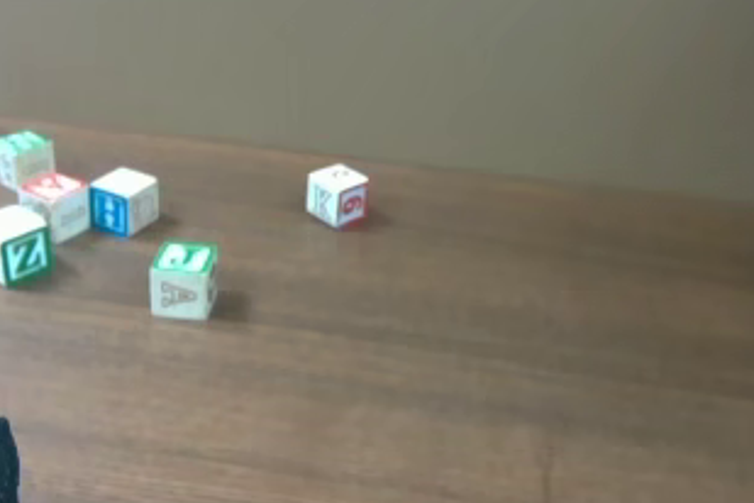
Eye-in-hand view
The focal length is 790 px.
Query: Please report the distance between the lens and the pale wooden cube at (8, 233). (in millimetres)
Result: roughly 430 millimetres
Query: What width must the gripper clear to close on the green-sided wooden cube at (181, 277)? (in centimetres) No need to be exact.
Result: roughly 4 centimetres
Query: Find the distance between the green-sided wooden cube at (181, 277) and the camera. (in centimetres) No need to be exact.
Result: roughly 42 centimetres
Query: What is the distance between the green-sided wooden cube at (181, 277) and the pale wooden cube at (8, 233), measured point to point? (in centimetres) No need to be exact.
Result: roughly 10 centimetres
